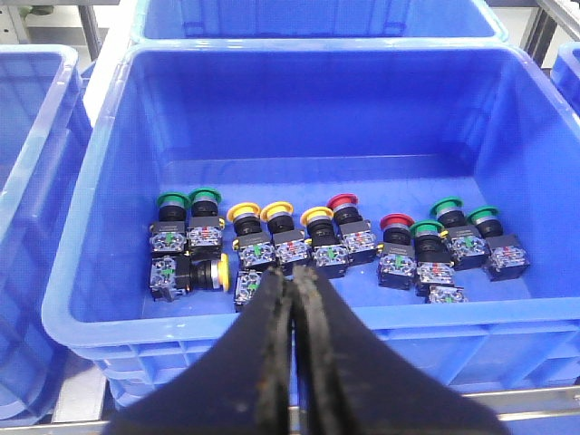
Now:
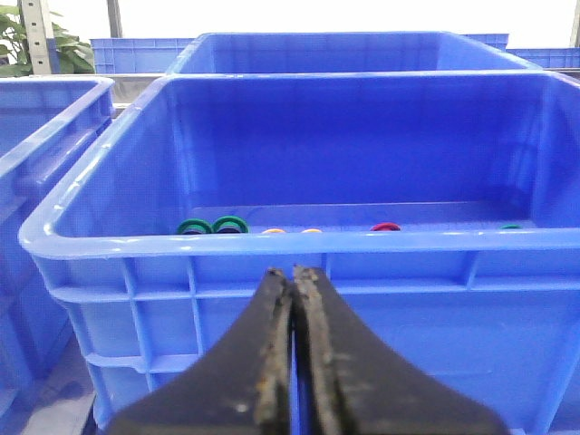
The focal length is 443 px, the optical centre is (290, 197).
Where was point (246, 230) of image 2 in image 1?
[219, 199]
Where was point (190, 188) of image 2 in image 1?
[164, 145]
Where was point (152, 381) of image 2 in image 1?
[156, 385]
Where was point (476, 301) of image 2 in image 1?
[395, 341]
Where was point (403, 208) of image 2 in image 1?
[364, 163]
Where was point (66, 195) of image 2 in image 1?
[71, 265]
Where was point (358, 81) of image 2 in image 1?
[327, 54]
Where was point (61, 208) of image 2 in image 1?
[70, 282]
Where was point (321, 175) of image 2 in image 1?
[289, 134]
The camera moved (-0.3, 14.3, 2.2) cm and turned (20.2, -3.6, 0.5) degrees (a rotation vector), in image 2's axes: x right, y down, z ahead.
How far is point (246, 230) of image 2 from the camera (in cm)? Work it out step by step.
Same point in image 1: (219, 199)
Lens distortion: small
Without the rotation = (219, 199) rotated by (-20.2, 3.6, -0.5) degrees = (245, 362)
Shift in y = 362 - 230 = 132 px
Pixels from centre = 362 - 197 = 165 px
Depth = (focal length × move down - pixels from centre × move ahead) / shift = (443 × 14.3 - 165 × 2.2) / 132 = (6334.9 - 363) / 132 = 5971.9 / 132 = 45.2 cm
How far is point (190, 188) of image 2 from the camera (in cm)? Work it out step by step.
Same point in image 1: (164, 145)
Lens distortion: small
Without the rotation = (164, 145) rotated by (-20.2, 3.6, -0.5) degrees = (192, 304)
Shift in y = 304 - 188 = 116 px
Pixels from centre = 304 - 197 = 107 px
Depth = (focal length × move down - pixels from centre × move ahead) / shift = (443 × 14.3 - 107 × 2.2) / 116 = (6334.9 - 235.4) / 116 = 6099.5 / 116 = 52.6 cm
